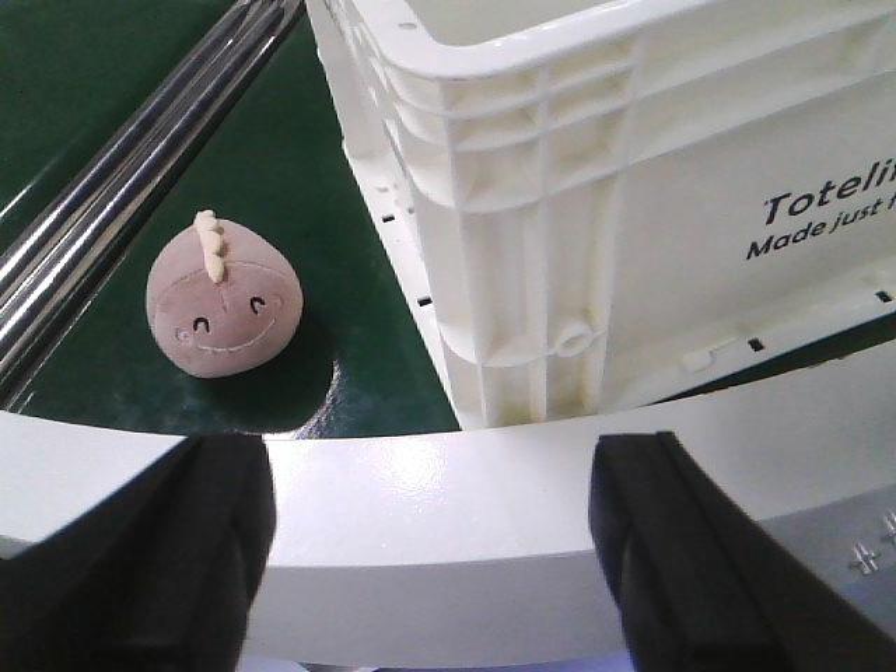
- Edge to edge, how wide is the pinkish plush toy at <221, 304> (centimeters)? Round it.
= 8
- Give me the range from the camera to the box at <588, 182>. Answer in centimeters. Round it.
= 23
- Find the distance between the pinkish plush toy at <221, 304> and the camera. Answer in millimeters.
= 356
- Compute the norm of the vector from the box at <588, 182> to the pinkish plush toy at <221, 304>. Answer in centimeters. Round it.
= 21
